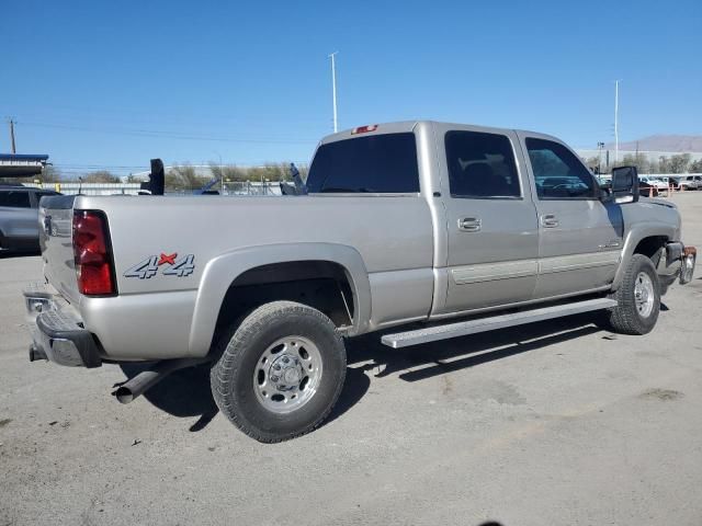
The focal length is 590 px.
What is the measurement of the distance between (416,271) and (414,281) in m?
0.07

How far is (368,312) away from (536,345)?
8.26 feet

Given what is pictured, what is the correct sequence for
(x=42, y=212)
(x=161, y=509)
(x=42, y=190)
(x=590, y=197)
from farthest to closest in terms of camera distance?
(x=42, y=190) → (x=590, y=197) → (x=42, y=212) → (x=161, y=509)

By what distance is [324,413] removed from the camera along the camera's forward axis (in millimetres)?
3877

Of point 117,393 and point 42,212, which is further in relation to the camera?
point 42,212

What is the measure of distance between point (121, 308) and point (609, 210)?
4557mm

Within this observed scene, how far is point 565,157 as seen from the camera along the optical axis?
219 inches

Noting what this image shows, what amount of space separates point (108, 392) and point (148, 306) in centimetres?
170

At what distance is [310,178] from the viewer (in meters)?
5.76

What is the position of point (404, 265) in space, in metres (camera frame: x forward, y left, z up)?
(4.15, -0.37, -0.02)

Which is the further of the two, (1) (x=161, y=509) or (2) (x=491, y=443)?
(2) (x=491, y=443)

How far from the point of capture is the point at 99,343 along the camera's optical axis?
3229 millimetres

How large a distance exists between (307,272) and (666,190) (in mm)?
55111

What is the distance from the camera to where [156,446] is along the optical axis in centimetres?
367

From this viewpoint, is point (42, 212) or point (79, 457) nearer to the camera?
point (79, 457)

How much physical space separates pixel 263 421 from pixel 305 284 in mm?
1041

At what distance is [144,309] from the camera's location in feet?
10.6

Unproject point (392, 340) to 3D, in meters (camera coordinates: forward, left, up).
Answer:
(4.12, -0.29, -0.54)

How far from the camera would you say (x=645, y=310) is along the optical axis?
625 centimetres

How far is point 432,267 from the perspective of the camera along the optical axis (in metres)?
4.30

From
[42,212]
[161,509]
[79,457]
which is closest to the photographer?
[161,509]

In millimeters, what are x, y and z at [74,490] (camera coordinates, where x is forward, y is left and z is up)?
(3154, 1474, -1211)

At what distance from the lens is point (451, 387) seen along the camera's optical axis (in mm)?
4680
